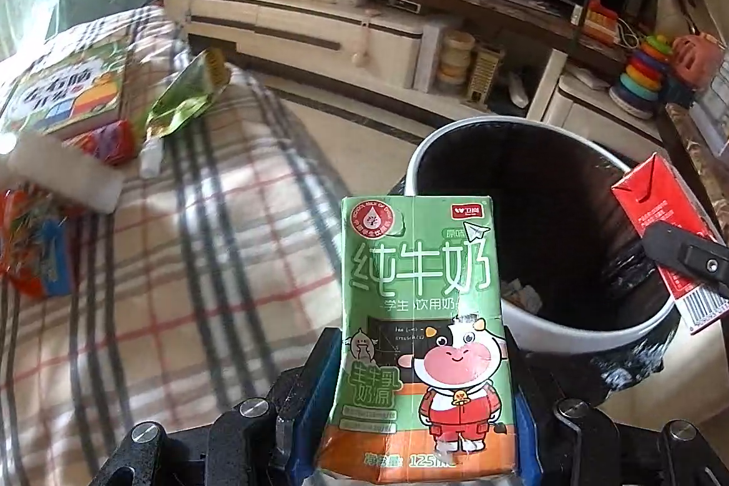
nearest pick (the green milk carton, the plaid bed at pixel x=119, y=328): the green milk carton
the green milk carton width estimate: 42 mm
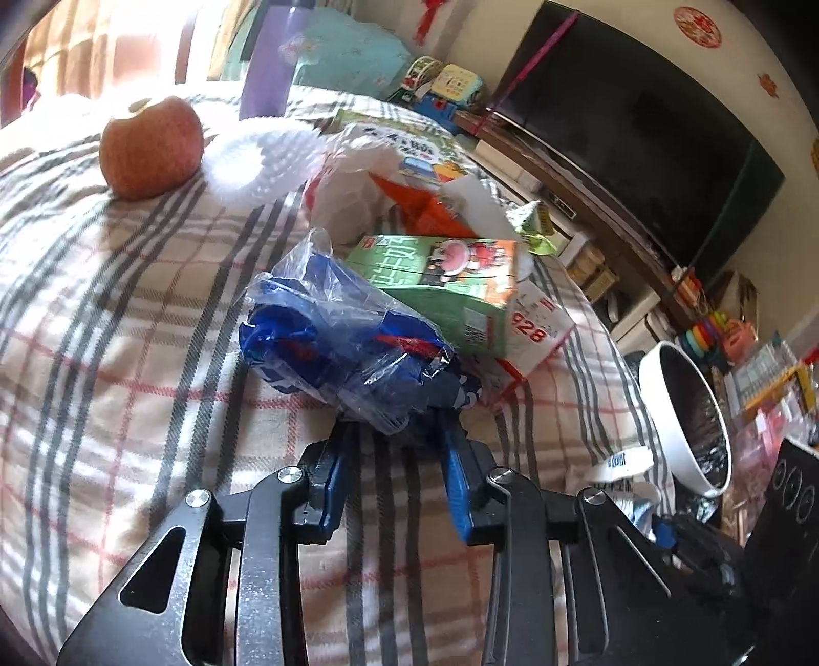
nearest pick (the crumpled blue plastic wrapper, the green box): the crumpled blue plastic wrapper
the crumpled blue plastic wrapper width estimate: 42 mm
